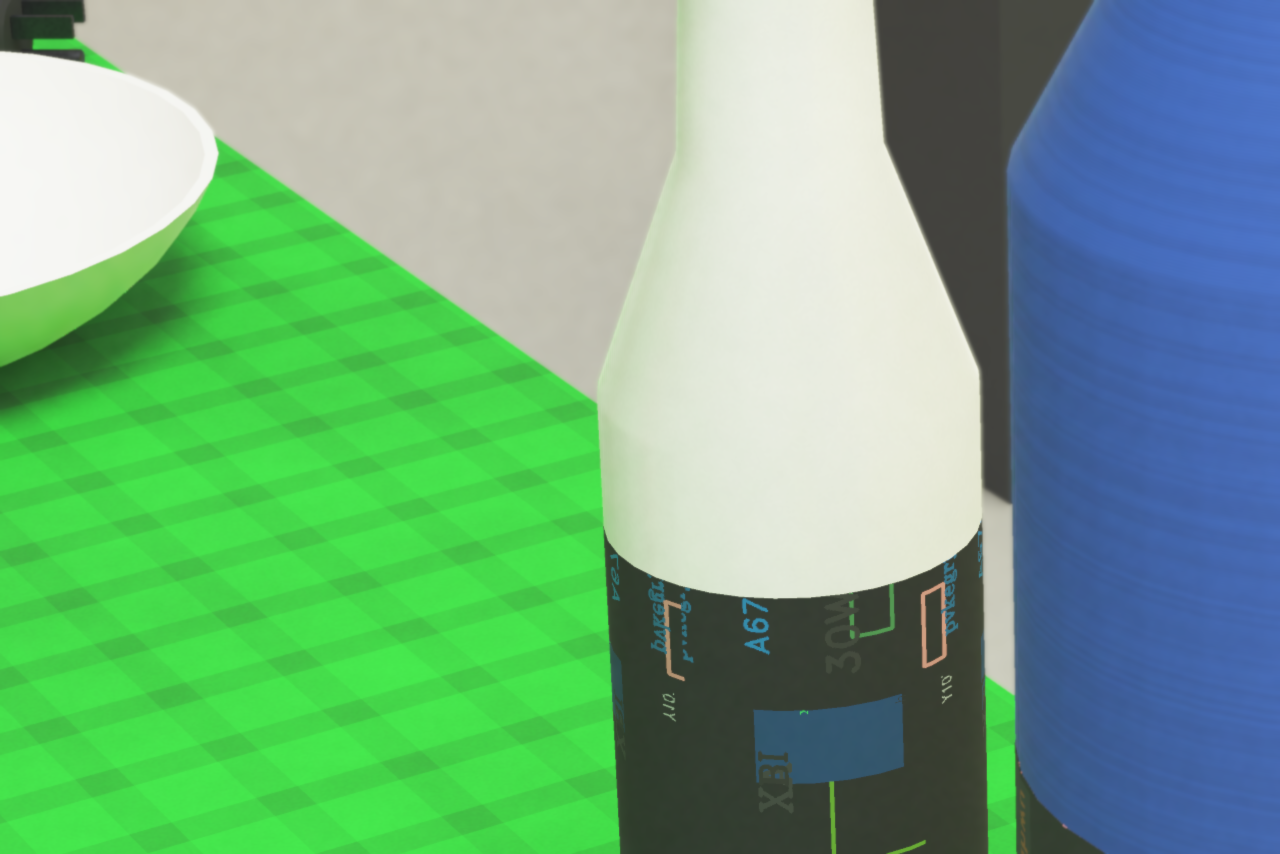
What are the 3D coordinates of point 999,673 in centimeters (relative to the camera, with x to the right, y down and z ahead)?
(21.3, 14.6, 294.7)

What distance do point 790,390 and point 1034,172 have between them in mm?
168

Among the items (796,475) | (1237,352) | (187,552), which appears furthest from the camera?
(187,552)

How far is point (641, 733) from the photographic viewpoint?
2.577 feet

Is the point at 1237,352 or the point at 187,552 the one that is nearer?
the point at 1237,352

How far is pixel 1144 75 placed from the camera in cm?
57.1

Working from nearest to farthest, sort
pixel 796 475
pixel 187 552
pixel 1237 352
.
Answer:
1. pixel 1237 352
2. pixel 796 475
3. pixel 187 552

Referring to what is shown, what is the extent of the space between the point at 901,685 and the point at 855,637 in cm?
1.3

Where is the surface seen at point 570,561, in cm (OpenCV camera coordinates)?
(-1.5, 2.8, 104.4)

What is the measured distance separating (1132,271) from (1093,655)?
52 millimetres

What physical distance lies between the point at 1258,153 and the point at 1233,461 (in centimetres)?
3.6

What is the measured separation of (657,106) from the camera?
386.0cm

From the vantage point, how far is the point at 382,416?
111.8 cm

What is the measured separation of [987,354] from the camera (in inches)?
123.39

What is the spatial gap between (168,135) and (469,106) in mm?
2690

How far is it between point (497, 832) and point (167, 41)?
3.158m

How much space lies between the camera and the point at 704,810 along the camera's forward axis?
0.781 m

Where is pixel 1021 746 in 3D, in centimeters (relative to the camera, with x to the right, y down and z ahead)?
(4.8, 4.0, 61.9)

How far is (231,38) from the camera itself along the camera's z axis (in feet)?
13.287

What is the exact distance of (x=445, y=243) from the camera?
142.37 inches

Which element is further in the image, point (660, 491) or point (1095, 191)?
point (660, 491)

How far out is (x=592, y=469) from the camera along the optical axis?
1.086 metres
